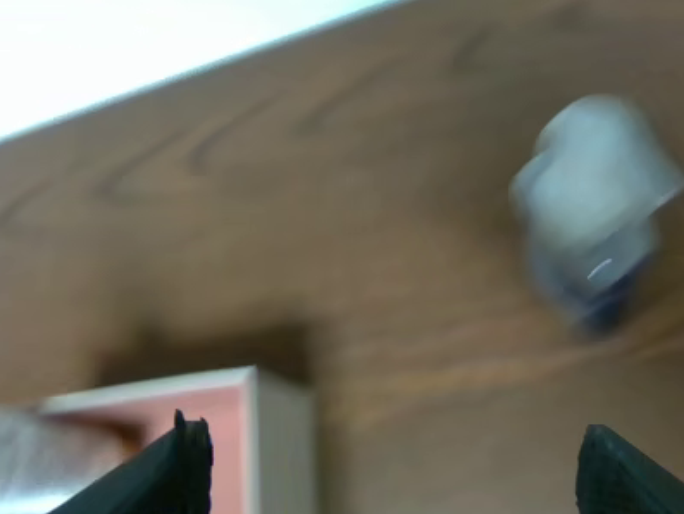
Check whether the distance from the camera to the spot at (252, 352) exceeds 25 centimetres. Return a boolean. true
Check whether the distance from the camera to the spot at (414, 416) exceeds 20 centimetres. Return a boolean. true
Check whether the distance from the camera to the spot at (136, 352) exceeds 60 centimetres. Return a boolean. false
